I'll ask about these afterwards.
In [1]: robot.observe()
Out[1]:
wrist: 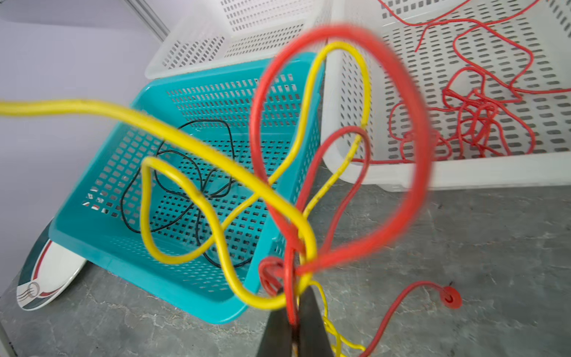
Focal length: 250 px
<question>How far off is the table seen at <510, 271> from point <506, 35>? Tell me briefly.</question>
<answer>Somewhere around 26.6 centimetres.</answer>
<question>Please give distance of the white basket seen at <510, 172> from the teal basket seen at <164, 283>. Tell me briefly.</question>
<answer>Estimated: 26.0 centimetres.</answer>
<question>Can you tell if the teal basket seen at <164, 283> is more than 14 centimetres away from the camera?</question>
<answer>yep</answer>
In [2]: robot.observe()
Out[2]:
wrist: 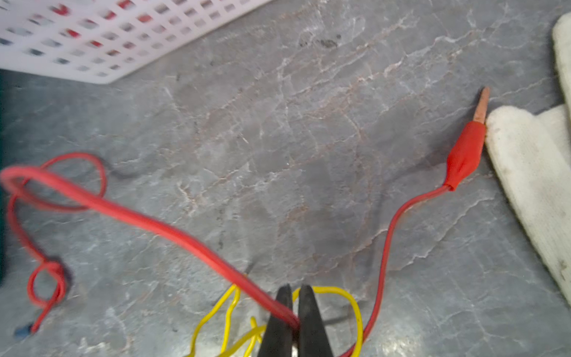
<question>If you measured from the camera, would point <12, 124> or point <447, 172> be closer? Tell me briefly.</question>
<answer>Point <447, 172>, I think.</answer>
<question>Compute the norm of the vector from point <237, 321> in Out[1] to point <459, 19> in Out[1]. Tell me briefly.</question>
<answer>roughly 45.9 centimetres</answer>
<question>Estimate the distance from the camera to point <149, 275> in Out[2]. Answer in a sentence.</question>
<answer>It's about 16.9 centimetres away.</answer>
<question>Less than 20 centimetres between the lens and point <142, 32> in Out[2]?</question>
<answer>yep</answer>
